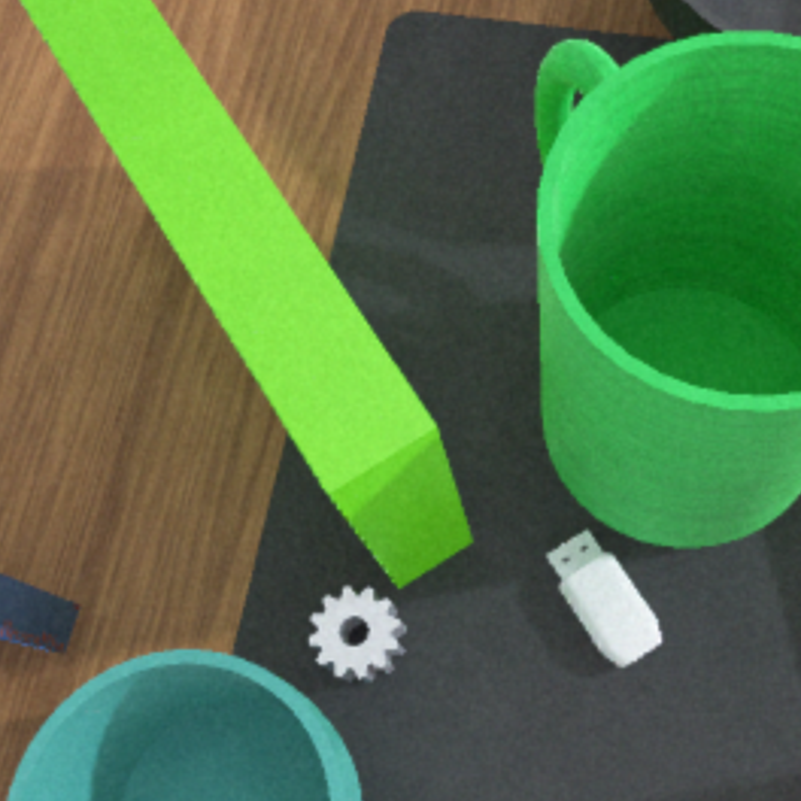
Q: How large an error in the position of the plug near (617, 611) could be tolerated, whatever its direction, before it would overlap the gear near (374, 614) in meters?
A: About 0.05 m
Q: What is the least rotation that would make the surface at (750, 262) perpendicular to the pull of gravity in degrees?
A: About 90°
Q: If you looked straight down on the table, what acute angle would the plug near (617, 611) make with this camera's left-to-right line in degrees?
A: About 59°
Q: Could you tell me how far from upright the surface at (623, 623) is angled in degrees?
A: About 89°
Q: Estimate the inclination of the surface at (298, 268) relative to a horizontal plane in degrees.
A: About 0°
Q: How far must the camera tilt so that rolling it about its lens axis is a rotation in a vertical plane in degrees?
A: About 67°
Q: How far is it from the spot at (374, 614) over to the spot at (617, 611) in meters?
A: About 0.07 m
